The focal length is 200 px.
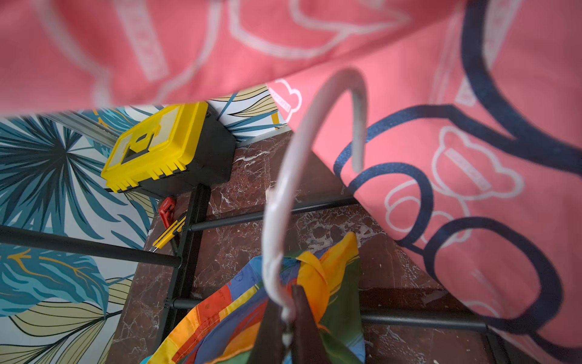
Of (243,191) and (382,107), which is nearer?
(382,107)

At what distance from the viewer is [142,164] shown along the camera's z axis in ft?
1.61

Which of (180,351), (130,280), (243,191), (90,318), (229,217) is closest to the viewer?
(180,351)

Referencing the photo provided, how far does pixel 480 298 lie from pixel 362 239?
0.772 ft

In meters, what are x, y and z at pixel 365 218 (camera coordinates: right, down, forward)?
(0.137, 0.063, 0.352)

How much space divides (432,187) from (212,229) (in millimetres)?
516

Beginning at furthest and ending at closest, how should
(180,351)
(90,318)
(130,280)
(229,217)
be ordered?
(130,280), (90,318), (229,217), (180,351)

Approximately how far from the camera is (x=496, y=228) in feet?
0.29

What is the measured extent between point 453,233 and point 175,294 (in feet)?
1.74

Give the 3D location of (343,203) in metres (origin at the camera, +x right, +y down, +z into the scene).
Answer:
(0.105, 0.041, 0.370)

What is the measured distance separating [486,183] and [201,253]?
55.0 centimetres

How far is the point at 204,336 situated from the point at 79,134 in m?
0.69

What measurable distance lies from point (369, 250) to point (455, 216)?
25.4 cm

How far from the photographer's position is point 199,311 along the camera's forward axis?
0.28 meters

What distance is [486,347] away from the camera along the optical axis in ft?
0.76

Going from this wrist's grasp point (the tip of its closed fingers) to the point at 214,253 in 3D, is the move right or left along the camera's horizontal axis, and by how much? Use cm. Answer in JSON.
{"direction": "left", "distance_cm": 17.3}

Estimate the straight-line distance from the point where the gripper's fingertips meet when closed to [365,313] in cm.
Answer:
23.5

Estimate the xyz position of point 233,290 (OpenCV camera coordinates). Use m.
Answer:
(-0.070, 0.139, 0.275)

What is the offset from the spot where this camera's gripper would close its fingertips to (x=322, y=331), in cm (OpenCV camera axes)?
(2.0, 2.8, 1.8)

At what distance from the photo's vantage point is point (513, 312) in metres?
0.10

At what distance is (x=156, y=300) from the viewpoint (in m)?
0.53

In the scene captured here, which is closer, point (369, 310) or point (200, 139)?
point (369, 310)

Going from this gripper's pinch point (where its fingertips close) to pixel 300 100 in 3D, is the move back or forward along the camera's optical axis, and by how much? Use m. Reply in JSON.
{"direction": "forward", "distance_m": 0.023}

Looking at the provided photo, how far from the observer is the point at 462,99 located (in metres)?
0.07

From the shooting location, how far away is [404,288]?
288mm

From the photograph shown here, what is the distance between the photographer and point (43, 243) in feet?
1.02

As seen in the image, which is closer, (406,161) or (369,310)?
(406,161)
